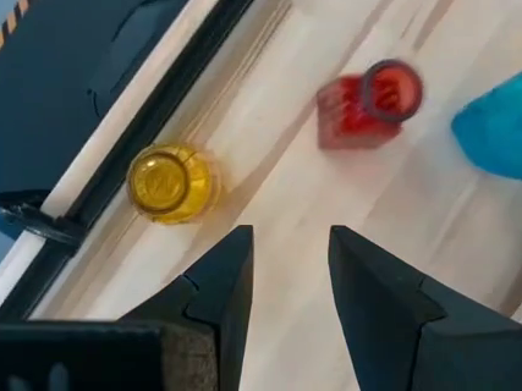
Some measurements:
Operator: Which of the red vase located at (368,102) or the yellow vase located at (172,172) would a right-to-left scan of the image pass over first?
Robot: the red vase
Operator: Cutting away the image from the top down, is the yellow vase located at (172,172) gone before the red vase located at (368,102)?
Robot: no
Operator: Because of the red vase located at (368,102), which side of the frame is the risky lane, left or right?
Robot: right
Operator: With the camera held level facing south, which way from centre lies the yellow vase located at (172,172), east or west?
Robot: east
